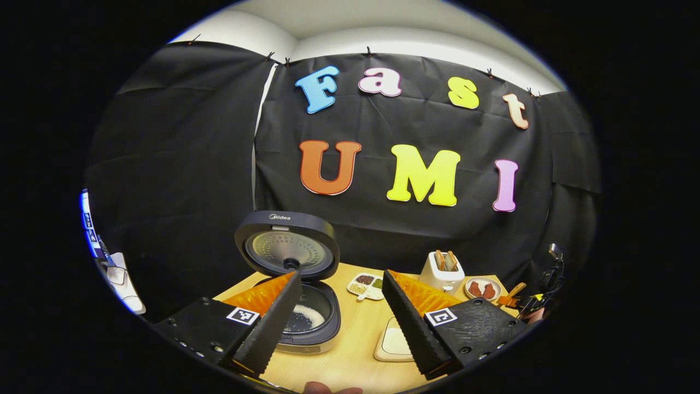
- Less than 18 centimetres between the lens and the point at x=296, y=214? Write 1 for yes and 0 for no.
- 0
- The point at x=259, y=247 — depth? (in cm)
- 33.9 centimetres
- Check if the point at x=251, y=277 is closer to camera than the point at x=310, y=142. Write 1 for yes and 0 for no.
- 1
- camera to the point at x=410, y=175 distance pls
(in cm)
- 77.4 centimetres
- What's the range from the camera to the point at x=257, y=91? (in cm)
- 76.1 centimetres
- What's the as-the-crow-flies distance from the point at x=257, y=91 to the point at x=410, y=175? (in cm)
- 104.7 centimetres
